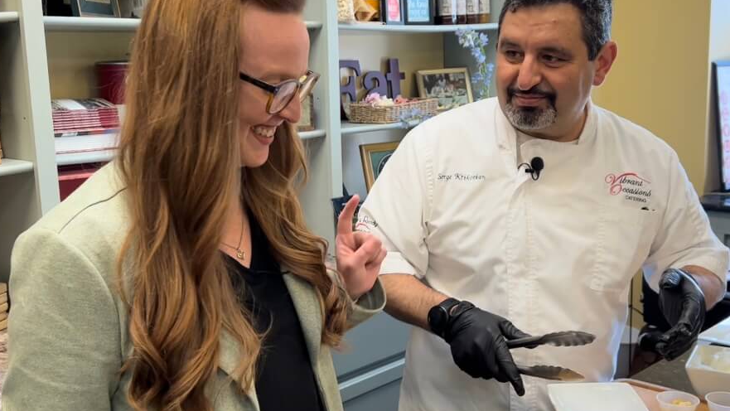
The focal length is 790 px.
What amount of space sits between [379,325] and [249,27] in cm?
170

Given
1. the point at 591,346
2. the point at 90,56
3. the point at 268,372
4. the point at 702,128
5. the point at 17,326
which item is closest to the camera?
the point at 17,326

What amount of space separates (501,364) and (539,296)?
10.4 inches

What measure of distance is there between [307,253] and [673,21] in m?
3.12

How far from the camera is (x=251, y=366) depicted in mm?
979

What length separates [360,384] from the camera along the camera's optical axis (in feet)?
8.21

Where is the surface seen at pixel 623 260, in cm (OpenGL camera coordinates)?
(53, -11, -162)

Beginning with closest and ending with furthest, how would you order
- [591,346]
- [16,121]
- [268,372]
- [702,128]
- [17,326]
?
[17,326] → [268,372] → [591,346] → [16,121] → [702,128]

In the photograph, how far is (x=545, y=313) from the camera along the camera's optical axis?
62.3 inches

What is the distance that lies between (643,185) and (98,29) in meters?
1.45

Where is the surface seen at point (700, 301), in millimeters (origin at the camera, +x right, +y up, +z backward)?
(659, -188, -1552)

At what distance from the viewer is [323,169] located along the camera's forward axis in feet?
8.35

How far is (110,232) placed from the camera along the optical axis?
914mm

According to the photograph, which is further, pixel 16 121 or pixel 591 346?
pixel 16 121

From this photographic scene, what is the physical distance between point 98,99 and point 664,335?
1597mm

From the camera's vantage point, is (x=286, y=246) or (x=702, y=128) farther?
(x=702, y=128)

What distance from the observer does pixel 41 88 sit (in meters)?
1.83

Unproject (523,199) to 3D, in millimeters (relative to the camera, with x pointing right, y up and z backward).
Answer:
(326, 13, -1627)

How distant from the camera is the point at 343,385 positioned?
2.45 metres

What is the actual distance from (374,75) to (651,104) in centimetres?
165

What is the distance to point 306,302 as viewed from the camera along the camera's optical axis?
115 centimetres

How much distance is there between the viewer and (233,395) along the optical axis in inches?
38.4

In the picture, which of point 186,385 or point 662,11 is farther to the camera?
point 662,11
